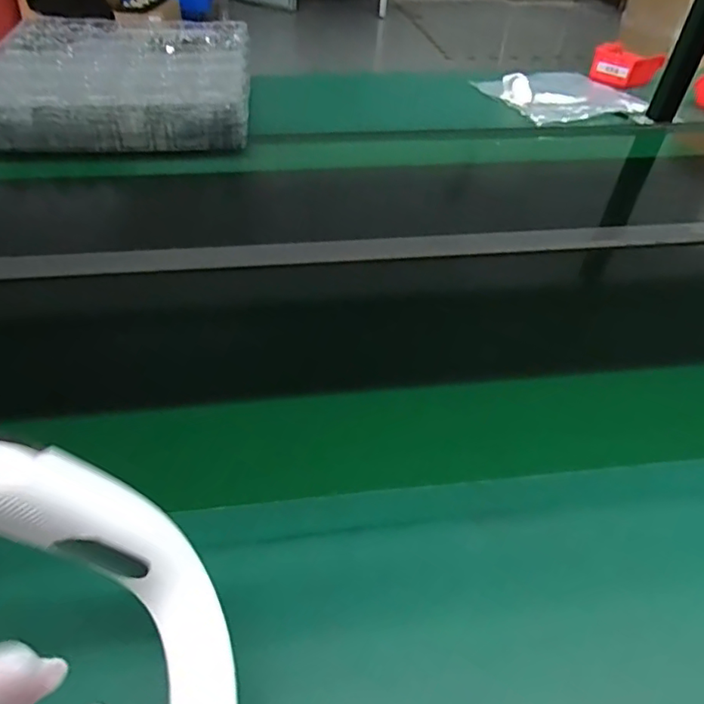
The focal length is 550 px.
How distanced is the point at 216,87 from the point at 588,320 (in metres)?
1.096

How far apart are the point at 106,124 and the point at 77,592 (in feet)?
2.797

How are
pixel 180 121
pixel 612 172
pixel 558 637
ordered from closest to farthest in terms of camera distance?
pixel 558 637 < pixel 180 121 < pixel 612 172

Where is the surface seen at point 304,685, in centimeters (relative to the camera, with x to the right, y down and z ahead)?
(-3.3, 22.9, 36.2)

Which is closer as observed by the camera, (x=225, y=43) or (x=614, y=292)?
(x=225, y=43)

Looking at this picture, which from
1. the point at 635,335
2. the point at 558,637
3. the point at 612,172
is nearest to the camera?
the point at 558,637

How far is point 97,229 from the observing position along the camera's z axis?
1200mm

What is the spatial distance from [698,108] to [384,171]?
737 mm

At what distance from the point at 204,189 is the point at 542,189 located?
0.885 metres

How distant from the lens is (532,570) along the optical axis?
457mm

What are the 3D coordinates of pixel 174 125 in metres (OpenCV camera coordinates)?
(-0.334, -0.422, 1.020)

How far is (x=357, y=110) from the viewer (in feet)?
4.513

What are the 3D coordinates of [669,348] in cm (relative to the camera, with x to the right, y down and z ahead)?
(87.9, -0.6, 158.7)

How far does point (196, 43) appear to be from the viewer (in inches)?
47.54

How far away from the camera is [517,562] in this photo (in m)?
0.461

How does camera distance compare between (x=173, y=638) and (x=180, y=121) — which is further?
(x=180, y=121)

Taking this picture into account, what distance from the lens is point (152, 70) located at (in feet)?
3.444

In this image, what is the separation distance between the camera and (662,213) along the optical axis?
192.3cm

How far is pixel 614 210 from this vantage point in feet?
4.814

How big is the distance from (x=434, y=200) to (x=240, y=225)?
557 millimetres

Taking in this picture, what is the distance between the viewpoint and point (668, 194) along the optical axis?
6.193 ft

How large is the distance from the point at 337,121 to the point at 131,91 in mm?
523
